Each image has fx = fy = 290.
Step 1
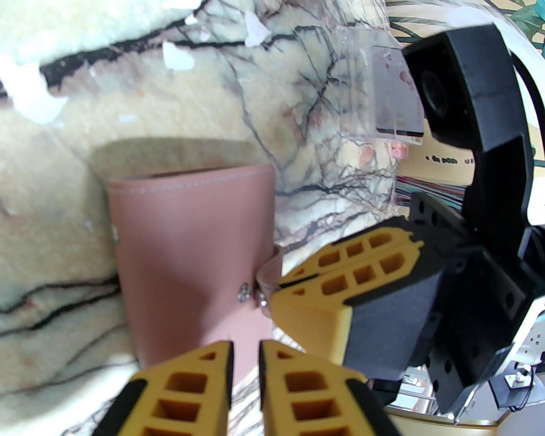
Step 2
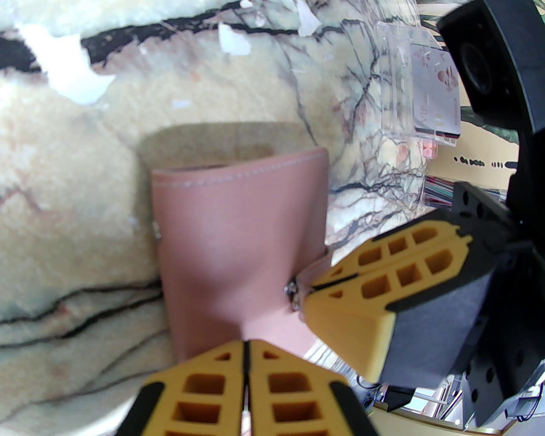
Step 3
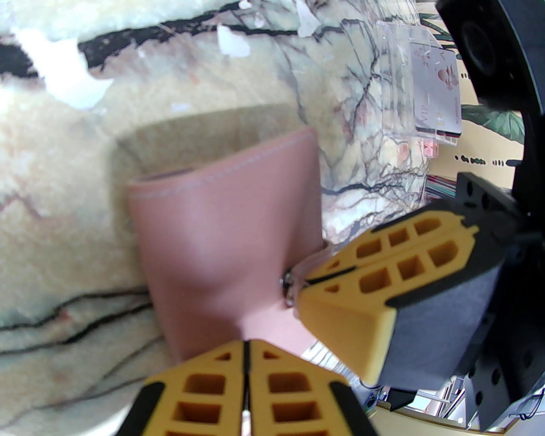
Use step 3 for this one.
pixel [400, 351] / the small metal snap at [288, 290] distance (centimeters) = 5
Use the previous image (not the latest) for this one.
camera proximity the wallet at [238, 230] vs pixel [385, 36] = wallet at [238, 230]
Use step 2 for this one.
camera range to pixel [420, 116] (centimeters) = 22
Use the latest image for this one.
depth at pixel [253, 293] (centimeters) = 9
